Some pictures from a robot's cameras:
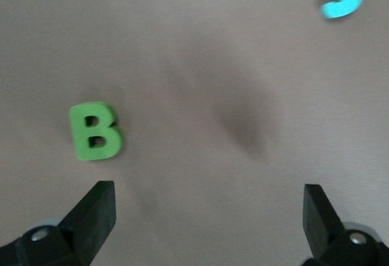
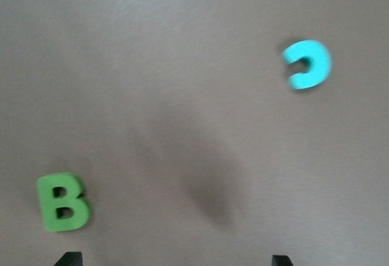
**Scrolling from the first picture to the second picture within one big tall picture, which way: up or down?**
up

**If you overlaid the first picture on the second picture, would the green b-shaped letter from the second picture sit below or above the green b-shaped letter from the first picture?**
below

